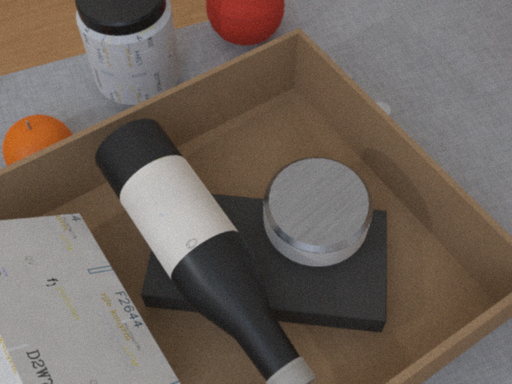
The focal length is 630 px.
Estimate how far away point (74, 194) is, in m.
0.554
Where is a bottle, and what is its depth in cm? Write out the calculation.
Location: (198, 245)
Edge pixels: (173, 283), (241, 237)
Apparent size = √((241 - 173)² + (283 - 237)²) = 82 px
Actual size ≈ 5.8 cm
Distance = focal length · actual size / apparent size = 630 · 5.8 / 82 = 44.6 cm
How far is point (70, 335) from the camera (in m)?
0.400
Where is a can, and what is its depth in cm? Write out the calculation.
Location: (317, 211)
Edge pixels: (318, 157), (318, 266)
Apparent size = 266 - 157 = 109 px
Actual size ≈ 8.7 cm
Distance = focal length · actual size / apparent size = 630 · 8.7 / 109 = 50.3 cm
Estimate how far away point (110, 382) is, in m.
0.390
